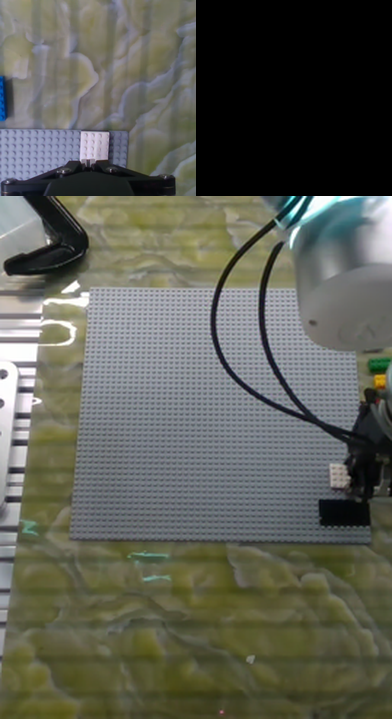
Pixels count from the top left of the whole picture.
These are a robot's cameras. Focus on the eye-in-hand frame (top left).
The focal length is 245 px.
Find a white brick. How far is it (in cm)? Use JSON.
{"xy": [95, 145], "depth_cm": 27.9}
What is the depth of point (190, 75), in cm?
28.4
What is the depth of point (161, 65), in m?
0.279
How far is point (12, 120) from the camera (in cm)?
27.4
